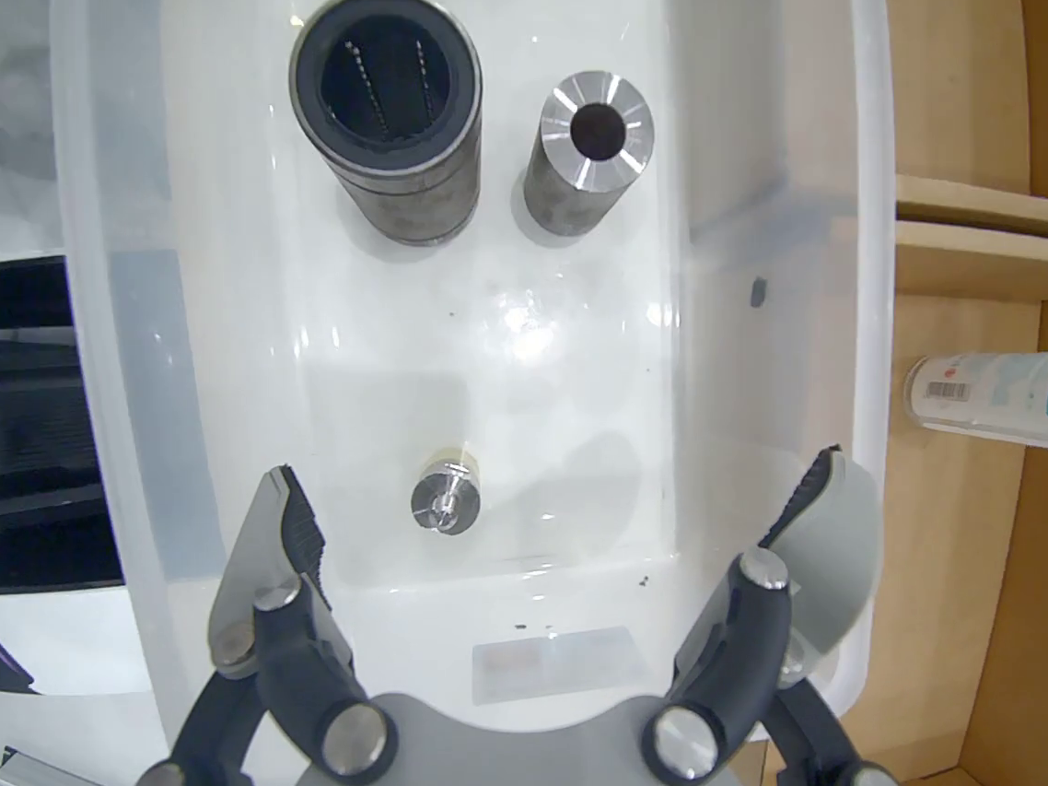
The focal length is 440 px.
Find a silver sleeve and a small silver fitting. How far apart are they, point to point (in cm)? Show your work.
Silver sleeve: at (592, 154), depth ≈ 15.2 cm
Small silver fitting: at (446, 500), depth ≈ 15.2 cm
Offset in the image plane ≈ 13.1 cm
Depth offset = 15.2 - 15.2 = 0.0 cm
Total distance = √(offset in the image plane² + depth offset²) = √(13.1² + 0.0²) = 13.1 cm
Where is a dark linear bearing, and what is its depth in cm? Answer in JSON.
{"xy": [385, 109], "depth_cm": 15.3}
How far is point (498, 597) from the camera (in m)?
0.216
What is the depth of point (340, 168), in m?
0.117
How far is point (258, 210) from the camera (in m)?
0.176
